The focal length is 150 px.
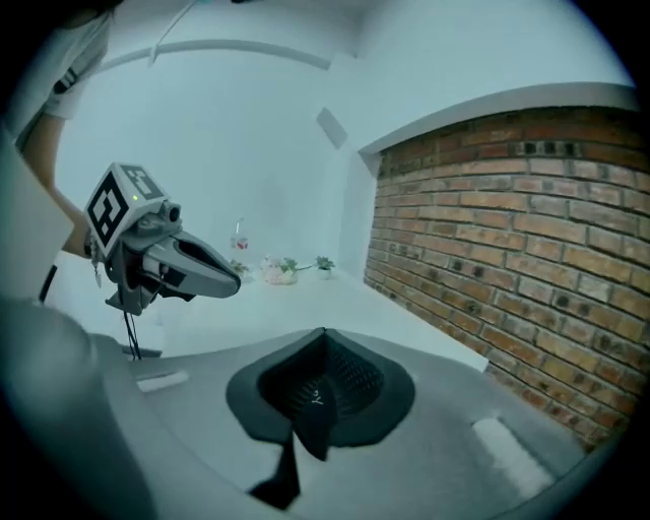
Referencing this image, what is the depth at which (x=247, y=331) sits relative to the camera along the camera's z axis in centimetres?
28.4

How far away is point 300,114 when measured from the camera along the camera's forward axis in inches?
27.31

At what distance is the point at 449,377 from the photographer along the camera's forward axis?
0.18m

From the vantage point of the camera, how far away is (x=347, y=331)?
32.5cm

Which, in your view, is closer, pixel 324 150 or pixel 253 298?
pixel 253 298

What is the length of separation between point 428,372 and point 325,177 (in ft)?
3.09

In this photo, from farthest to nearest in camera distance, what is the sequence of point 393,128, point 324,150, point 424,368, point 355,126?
1. point 324,150
2. point 355,126
3. point 393,128
4. point 424,368

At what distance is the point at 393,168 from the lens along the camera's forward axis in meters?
0.69

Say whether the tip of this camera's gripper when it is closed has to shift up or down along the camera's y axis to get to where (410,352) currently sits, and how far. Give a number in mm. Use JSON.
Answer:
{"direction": "down", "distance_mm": 132}

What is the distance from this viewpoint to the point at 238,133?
610 millimetres

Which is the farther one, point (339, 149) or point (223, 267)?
point (339, 149)

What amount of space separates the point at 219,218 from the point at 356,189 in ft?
2.40

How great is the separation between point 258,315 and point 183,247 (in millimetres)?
247

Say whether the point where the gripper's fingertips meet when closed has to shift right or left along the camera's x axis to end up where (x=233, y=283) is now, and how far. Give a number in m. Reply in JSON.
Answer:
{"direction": "left", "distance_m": 0.095}

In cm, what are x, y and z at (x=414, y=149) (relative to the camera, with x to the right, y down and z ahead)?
(40.9, -49.4, 56.4)

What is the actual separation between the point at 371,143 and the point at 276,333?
2.812ft

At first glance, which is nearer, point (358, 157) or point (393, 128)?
point (393, 128)

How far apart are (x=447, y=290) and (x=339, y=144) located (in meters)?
0.91

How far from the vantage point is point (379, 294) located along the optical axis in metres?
0.53

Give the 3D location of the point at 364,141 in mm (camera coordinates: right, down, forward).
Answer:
(196, -591, 667)

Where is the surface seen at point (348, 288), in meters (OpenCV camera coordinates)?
(0.086, 0.116, 0.559)

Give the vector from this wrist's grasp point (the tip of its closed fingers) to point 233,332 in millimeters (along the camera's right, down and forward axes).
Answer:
(-182, 101, 164)

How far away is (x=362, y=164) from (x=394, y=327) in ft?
2.63

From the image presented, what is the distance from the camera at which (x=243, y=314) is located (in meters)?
0.33

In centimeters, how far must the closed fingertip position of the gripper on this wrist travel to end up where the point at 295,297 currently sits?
36.8

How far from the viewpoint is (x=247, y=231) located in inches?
29.46

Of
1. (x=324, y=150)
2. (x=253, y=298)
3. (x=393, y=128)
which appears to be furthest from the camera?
(x=324, y=150)
